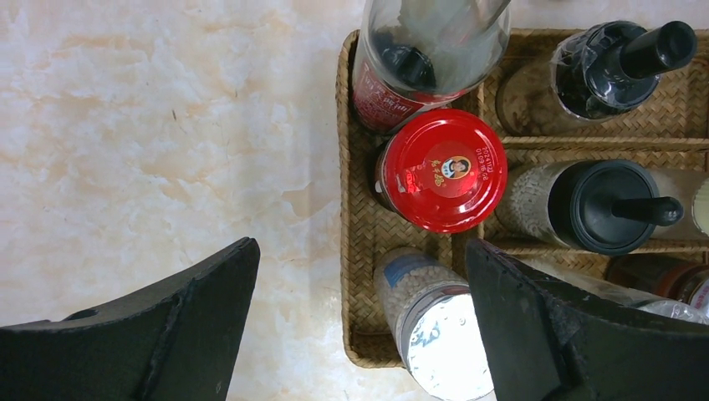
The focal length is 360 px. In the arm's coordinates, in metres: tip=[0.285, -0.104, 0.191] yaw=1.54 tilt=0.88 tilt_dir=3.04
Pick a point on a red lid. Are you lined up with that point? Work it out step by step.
Red lid: at (444, 163)
Where the gripper would land if lowered vertically: (347, 228)
Gap right in the image ≈ 0.047 m
Gap up in the image ≈ 0.038 m
Image right, in the arm's axes = (cos(yaw), sin(yaw)) = (cos(1.54), sin(1.54)) = (0.031, 1.000)
Image up, in the arm's axes = (-sin(yaw), cos(yaw)) = (-1.000, 0.031)
Move = gap right × image right + gap up × image up = 0.047 × (0.031, 1.000) + 0.038 × (-1.000, 0.031) = (-0.037, 0.048) m
Goal = tip + move = (0.285, -0.104) + (-0.037, 0.048) = (0.248, -0.056) m
Distance to move = √((-0.037)² + 0.048²) = 0.061 m
Lined up (within 0.02 m)? 0.061 ≥ 0.02, so no
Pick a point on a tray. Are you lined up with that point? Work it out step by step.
Tray: at (670, 142)
Where the gripper would land if lowered vertically: (347, 228)
Gap right in the image ≈ 0.254 m
Gap up in the image ≈ 0.066 m
Image right, in the arm's axes = (cos(yaw), sin(yaw)) = (cos(1.54), sin(1.54)) = (0.031, 1.000)
Image up, in the arm's axes = (-sin(yaw), cos(yaw)) = (-1.000, 0.031)
Move = gap right × image right + gap up × image up = 0.254 × (0.031, 1.000) + 0.066 × (-1.000, 0.031) = (-0.058, 0.256) m
Goal = tip + move = (0.285, -0.104) + (-0.058, 0.256) = (0.227, 0.152) m
Distance to move = √((-0.058)² + 0.256²) = 0.262 m
Lined up (within 0.02 m)? 0.262 ≥ 0.02, so no
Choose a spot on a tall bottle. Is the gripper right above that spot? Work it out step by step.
Tall bottle: at (569, 91)
Where the gripper would land if lowered vertically: (347, 228)
Gap right in the image ≈ 0.143 m
Gap up in the image ≈ 0.091 m
Image right, in the arm's axes = (cos(yaw), sin(yaw)) = (cos(1.54), sin(1.54)) = (0.031, 1.000)
Image up, in the arm's axes = (-sin(yaw), cos(yaw)) = (-1.000, 0.031)
Move = gap right × image right + gap up × image up = 0.143 × (0.031, 1.000) + 0.091 × (-1.000, 0.031) = (-0.087, 0.146) m
Goal = tip + move = (0.285, -0.104) + (-0.087, 0.146) = (0.198, 0.042) m
Distance to move = √((-0.087)² + 0.146²) = 0.170 m
Lined up (within 0.02 m)? 0.170 ≥ 0.02, so no
